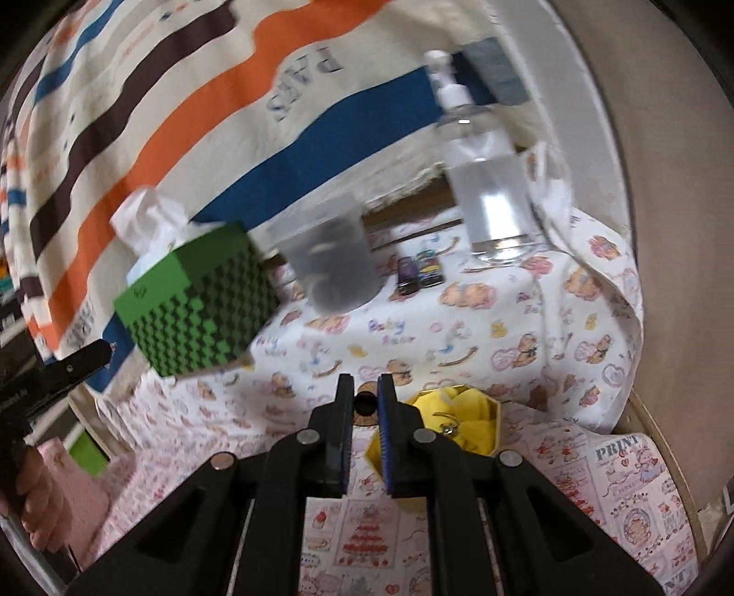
From the camera's viewpoint, the farther of the spot at (385, 246) and the spot at (558, 114) is the spot at (385, 246).
In the comparison between the worktop at (505, 349) and the spot at (407, 484), the closer to the camera is the spot at (407, 484).
In this image, the depth of the spot at (517, 348) is roughly 23.5 cm.
The spot at (486, 191) lies at roughly 22.5 cm from the camera.
Looking through the camera, the spot at (352, 150) is about 24.7 cm away.
The straight-line distance between the worktop at (505, 349) and the spot at (352, 150) is 24.0 cm.
The camera depth at the spot at (458, 457) is 6.8 cm.
